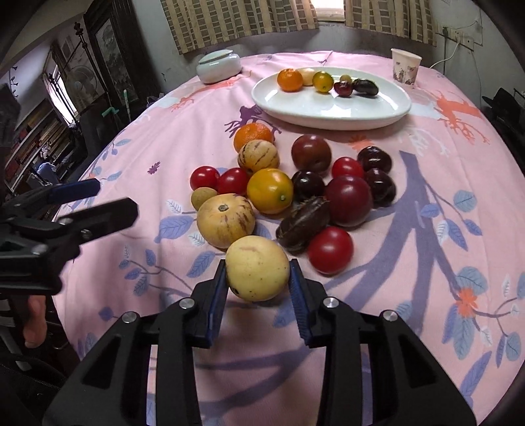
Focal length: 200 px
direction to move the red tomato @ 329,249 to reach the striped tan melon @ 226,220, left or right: left
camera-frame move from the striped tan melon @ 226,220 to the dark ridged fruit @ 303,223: 5.1 centimeters to the right, 0.2 centimeters down and 1.7 centimeters back
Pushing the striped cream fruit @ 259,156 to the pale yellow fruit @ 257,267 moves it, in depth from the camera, closer
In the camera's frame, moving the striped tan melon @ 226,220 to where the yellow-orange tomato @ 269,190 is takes 3.1 centimeters to the right, 2.2 centimeters up and 1.0 centimeters forward.
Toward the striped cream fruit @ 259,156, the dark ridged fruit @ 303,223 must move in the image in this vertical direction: up.
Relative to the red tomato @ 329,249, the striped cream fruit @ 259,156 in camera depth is farther.
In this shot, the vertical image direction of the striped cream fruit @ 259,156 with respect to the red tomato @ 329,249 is up.
